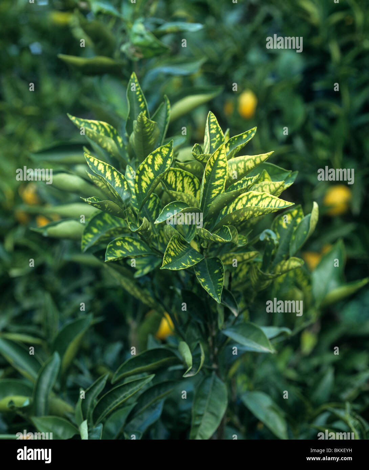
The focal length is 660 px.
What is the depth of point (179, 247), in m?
0.735
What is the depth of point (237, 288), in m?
0.818
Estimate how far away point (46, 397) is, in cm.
83.9
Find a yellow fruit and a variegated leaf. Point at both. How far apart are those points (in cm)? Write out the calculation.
Yellow fruit: at (337, 200), depth ≈ 113.4 cm
Variegated leaf: at (249, 208), depth ≈ 71.7 cm
Difference in the image plane ≈ 19.6 cm
Depth difference = 113.4 − 71.7 = 41.7 cm
Straight-line distance = √(difference in the image plane² + depth difference²) = √(19.6² + 41.7²) = 46.1 cm
